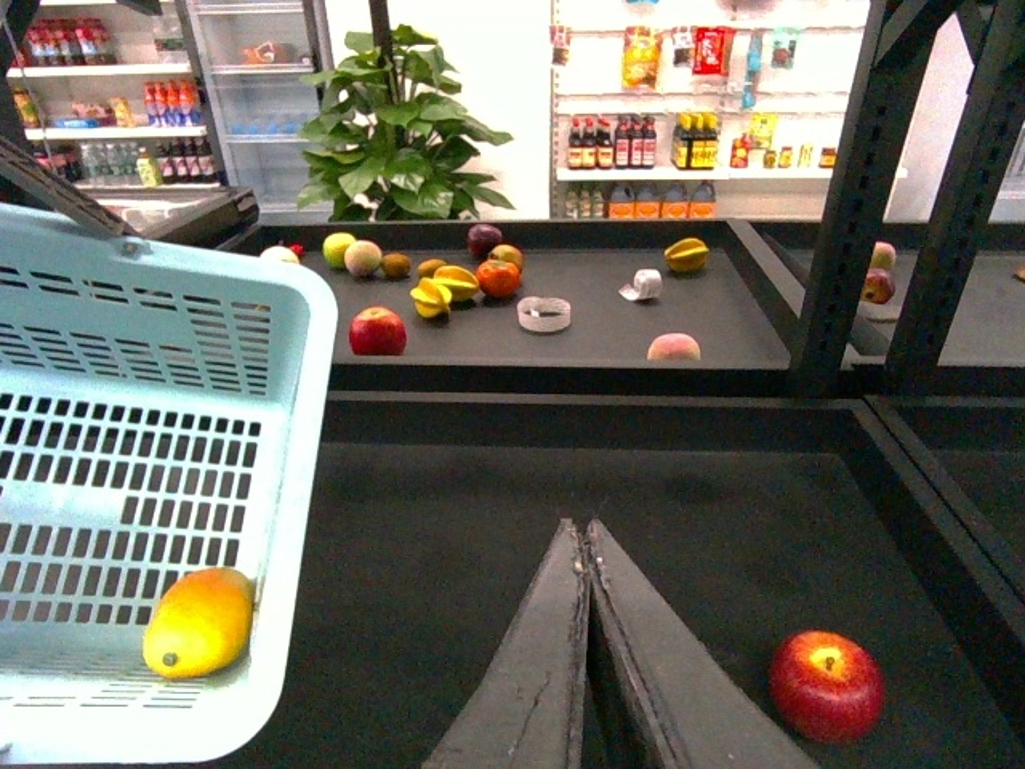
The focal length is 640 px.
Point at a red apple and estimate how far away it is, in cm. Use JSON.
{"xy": [824, 680], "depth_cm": 48.6}
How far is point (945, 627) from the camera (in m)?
0.590
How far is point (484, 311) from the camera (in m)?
1.255
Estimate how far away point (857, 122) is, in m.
0.671
